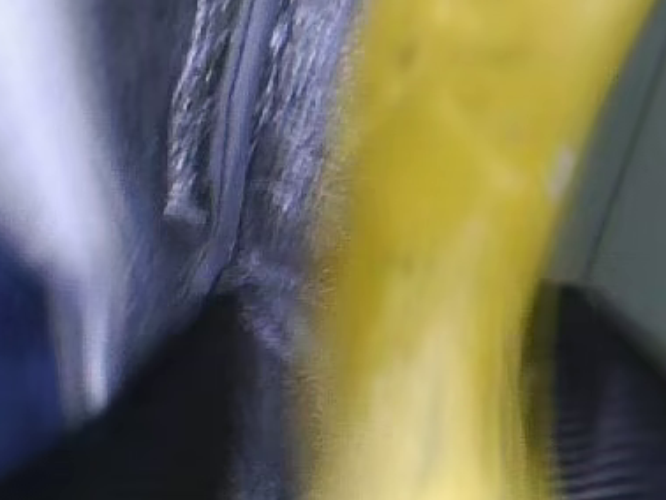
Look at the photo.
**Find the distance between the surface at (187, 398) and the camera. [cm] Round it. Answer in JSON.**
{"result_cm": 9}

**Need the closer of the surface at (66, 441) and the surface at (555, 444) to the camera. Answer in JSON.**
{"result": "surface at (66, 441)"}

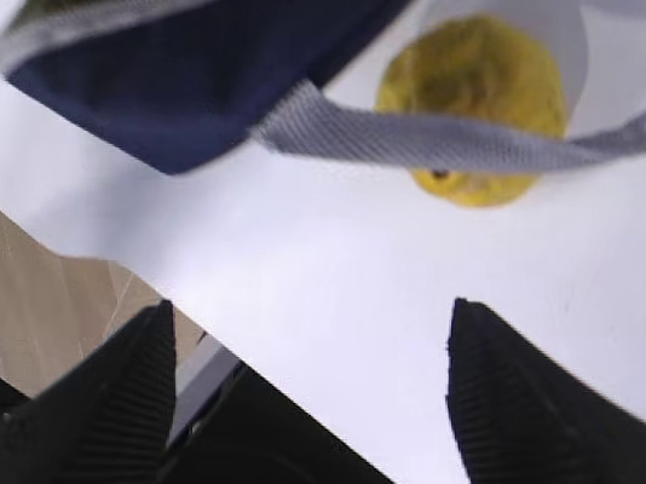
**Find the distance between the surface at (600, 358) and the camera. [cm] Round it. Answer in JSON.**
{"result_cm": 28}

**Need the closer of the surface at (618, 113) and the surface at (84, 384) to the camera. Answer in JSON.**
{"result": "surface at (84, 384)"}

